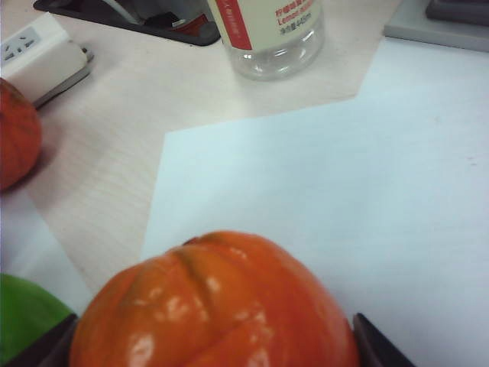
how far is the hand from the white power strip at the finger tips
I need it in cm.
24.1 cm
